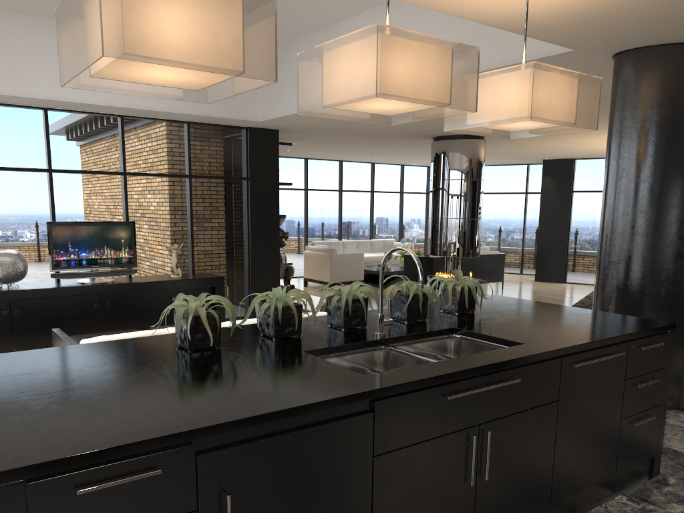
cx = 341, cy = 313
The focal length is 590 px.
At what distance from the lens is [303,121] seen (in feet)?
25.1

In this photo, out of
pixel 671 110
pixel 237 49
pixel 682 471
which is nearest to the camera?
pixel 237 49

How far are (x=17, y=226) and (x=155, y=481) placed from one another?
6.44 m

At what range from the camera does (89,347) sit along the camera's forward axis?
243 centimetres

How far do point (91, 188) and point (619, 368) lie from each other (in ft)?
21.4

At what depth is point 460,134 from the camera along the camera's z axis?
29.1ft

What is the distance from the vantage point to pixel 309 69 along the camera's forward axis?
8.11 ft

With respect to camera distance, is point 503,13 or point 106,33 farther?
point 503,13

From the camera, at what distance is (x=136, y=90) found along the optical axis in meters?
2.17

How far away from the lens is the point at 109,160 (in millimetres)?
7344

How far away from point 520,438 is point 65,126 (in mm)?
6664

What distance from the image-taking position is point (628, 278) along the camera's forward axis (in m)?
4.24

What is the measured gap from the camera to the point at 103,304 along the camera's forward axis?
6.88 metres

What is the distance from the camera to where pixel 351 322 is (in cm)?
283

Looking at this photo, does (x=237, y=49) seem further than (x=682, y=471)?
No

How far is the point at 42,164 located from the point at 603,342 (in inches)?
260

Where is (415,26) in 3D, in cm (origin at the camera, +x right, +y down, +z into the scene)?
(66, -258, 530)

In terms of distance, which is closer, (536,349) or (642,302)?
(536,349)

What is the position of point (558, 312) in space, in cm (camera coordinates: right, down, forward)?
(124, 0, 337)

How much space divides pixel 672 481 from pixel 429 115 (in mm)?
2313

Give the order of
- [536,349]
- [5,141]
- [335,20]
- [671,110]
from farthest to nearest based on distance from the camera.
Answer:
[5,141]
[335,20]
[671,110]
[536,349]

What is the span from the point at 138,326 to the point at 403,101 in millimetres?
5574

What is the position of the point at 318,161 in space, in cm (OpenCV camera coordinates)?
(-55, -352, 1376)
